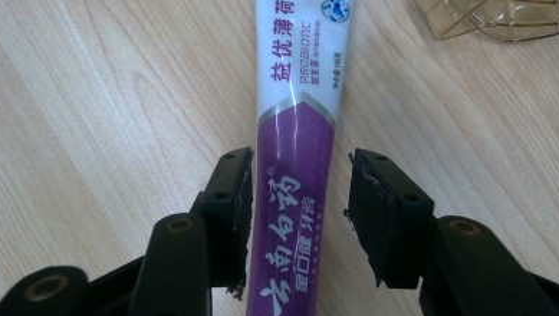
What's the depth of the toothpaste tube at pixel (296, 167) in this frame in inches? A rough figure will do. Say it as you would aloud. -> Five inches.
What's the depth of the spot at pixel (124, 138) in this frame in inches? A rough figure will do. Say it as you would aloud. -> Six inches.
What's the depth of the spot at pixel (200, 231) in this frame in inches? A rough figure will do. Say it as you would aloud. -> Three inches.
